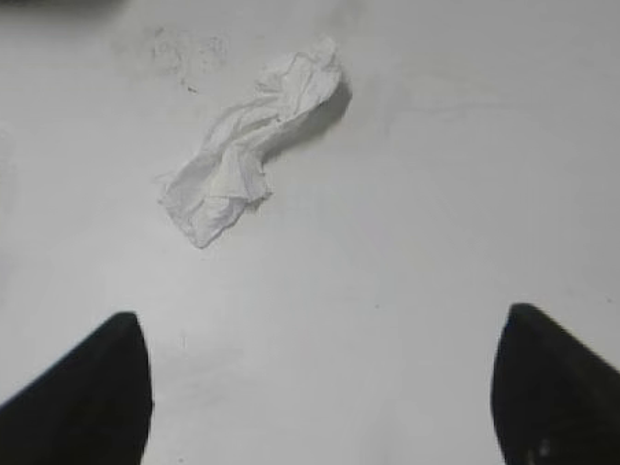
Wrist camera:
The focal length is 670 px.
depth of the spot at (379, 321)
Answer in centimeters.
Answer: Close to 33.2 cm.
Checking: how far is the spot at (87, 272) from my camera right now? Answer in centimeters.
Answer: It's 34.1 cm away.
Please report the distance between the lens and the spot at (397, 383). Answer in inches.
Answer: It's roughly 12.7 in from the lens.
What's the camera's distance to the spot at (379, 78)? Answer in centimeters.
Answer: 38.6 cm.
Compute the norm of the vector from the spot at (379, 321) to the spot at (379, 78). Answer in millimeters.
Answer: Roughly 143 mm in a straight line.
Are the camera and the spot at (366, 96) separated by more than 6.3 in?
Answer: Yes.
